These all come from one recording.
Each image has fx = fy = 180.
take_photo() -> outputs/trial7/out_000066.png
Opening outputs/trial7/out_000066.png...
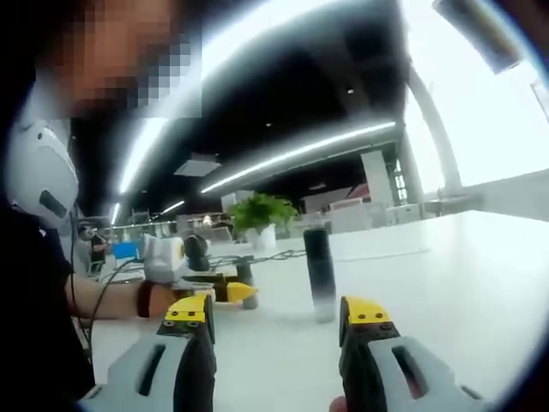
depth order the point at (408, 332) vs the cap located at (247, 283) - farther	The cap located at (247, 283).
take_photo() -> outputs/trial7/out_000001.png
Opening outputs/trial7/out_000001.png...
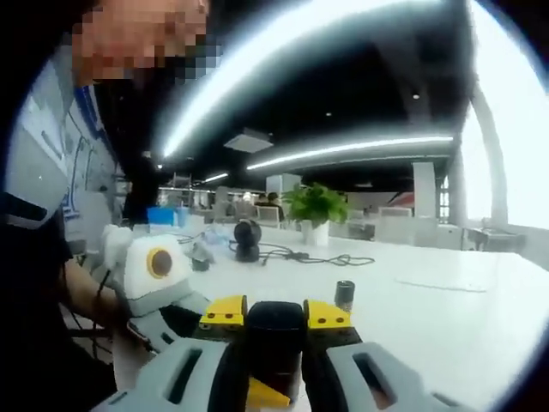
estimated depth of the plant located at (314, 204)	84 centimetres.
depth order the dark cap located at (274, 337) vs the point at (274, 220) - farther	The point at (274, 220).
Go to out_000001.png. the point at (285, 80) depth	203 centimetres.
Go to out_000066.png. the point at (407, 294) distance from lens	20 centimetres.
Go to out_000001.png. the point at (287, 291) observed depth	37 centimetres.
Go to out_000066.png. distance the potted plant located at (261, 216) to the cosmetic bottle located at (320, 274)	73 centimetres.
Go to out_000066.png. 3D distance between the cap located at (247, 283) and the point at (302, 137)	380 centimetres.
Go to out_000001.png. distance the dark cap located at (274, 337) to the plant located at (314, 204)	78 centimetres.
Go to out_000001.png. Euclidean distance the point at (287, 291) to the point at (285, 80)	259 centimetres.
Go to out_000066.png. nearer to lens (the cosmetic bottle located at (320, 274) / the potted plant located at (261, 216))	The cosmetic bottle.
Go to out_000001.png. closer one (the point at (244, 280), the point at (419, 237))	The point at (244, 280).
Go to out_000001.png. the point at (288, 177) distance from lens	462 centimetres.
